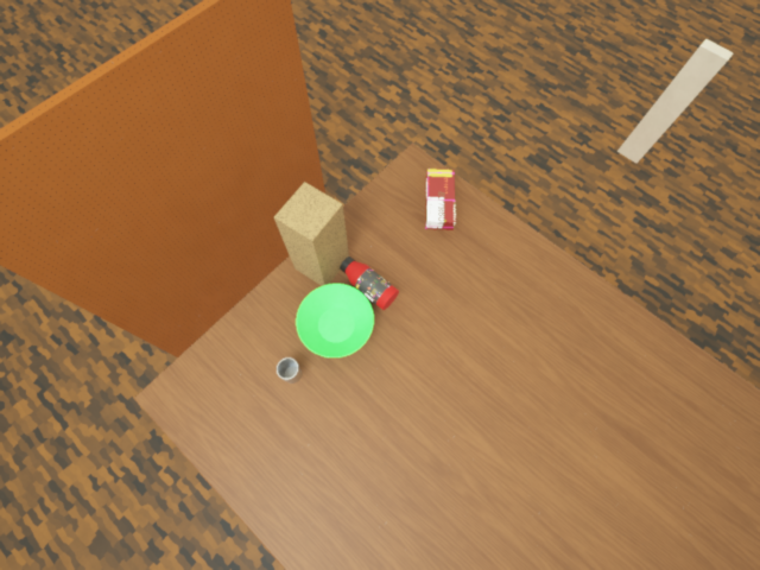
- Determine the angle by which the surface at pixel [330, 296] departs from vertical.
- approx. 47 deg
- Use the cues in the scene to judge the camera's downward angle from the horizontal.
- approx. 68 deg
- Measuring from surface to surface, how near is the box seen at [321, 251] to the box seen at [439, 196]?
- approx. 6 inches
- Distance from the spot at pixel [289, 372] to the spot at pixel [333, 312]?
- approx. 5 inches
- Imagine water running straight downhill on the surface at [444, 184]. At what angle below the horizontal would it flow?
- approx. 0 deg
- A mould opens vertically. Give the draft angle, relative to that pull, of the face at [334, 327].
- approx. 90 deg
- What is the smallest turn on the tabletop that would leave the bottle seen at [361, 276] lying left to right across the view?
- approx. 41 deg
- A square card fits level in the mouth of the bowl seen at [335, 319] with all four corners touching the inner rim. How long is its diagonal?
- approx. 5 inches
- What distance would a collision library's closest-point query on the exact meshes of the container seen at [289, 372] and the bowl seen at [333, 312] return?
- approx. 1 inch
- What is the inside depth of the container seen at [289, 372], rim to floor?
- approx. 2 inches
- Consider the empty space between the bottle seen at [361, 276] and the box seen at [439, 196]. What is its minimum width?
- approx. 6 inches
